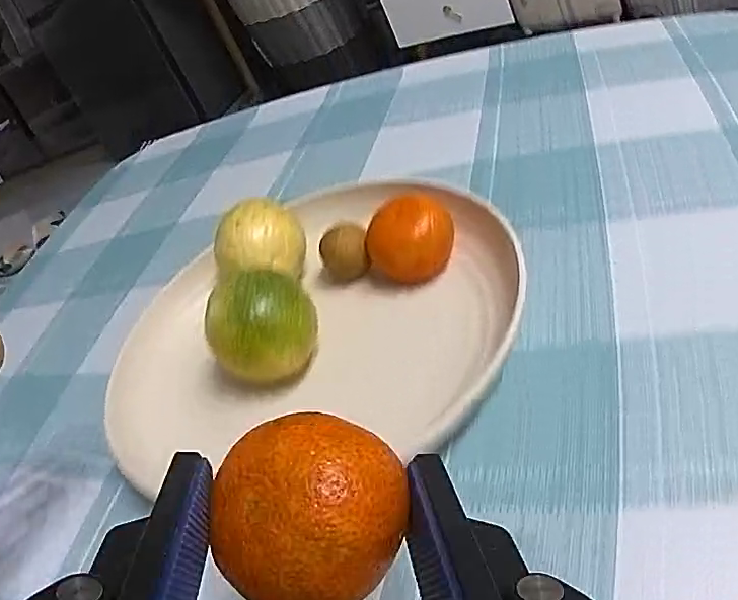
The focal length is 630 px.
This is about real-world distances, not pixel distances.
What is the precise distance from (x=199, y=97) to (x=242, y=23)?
1.088ft

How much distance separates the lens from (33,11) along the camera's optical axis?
209.0cm

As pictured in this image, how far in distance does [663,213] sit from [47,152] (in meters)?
3.20

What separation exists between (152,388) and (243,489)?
20.8 cm

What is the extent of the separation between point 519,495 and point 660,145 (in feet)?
0.76

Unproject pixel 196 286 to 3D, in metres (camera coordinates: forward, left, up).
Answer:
(0.343, 0.097, 0.008)

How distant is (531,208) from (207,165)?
0.33m

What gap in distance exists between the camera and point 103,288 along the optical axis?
1.448 feet

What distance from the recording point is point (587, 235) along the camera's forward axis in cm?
29.6

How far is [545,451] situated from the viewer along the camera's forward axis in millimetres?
216

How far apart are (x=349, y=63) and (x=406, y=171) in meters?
1.67

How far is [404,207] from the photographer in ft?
0.98

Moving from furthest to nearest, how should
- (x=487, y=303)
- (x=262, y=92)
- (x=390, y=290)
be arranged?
(x=262, y=92) → (x=390, y=290) → (x=487, y=303)

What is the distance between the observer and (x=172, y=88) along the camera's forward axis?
2.18 meters

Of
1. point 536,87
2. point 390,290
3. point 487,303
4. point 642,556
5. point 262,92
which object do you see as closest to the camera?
point 642,556

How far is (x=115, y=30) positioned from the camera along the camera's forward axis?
2.06 metres

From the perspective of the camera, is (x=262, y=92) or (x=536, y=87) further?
(x=262, y=92)

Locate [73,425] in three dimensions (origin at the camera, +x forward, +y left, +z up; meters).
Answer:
(0.327, 0.170, -0.072)

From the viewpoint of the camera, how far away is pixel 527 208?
32.9 centimetres

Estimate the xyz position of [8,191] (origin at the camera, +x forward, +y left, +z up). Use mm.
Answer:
(3006, 1983, 627)

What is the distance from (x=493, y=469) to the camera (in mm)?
219

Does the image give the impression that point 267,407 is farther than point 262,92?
No

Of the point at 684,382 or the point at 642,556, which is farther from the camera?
the point at 684,382
